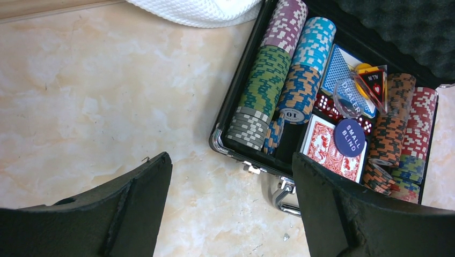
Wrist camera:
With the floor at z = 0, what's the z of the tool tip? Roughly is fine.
Around 11 centimeters
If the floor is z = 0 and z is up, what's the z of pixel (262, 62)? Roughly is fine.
Around 4 centimeters
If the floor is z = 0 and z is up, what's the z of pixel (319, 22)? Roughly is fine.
Around 4 centimeters
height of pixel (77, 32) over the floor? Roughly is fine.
Around 0 centimeters
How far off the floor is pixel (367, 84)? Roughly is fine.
Around 4 centimeters
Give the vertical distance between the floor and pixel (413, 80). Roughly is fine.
Around 5 centimeters
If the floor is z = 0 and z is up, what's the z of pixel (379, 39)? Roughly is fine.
Around 5 centimeters
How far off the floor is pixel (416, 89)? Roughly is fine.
Around 4 centimeters
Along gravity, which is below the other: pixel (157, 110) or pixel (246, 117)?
Pixel (157, 110)
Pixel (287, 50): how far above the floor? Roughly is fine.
Around 5 centimeters
